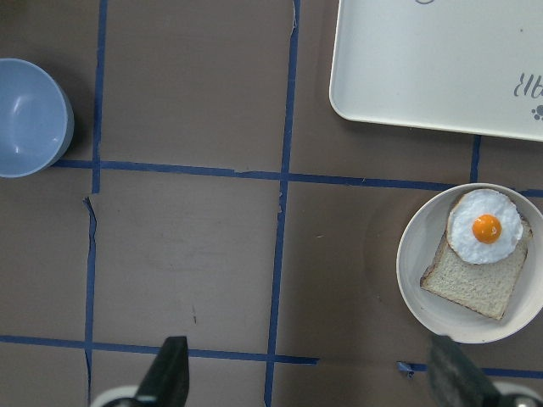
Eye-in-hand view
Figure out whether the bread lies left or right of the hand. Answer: Right, that's it.
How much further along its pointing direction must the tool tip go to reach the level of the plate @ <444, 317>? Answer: 33.0 centimetres forward.
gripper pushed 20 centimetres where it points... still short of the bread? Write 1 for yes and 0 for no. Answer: 1
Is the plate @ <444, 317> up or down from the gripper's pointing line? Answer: It's down in the gripper's frame.
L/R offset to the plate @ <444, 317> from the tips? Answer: Should be 20.5 centimetres right.
